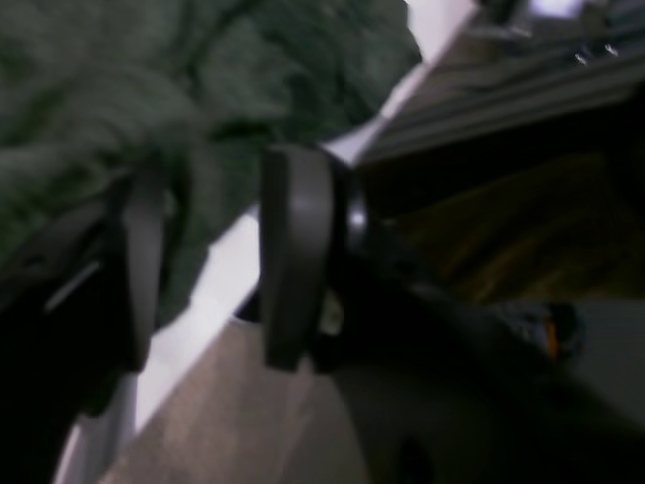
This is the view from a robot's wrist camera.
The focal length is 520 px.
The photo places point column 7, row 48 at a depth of 6 inches.
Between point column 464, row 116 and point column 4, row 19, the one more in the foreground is point column 4, row 19.
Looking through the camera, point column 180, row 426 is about 39 inches away.
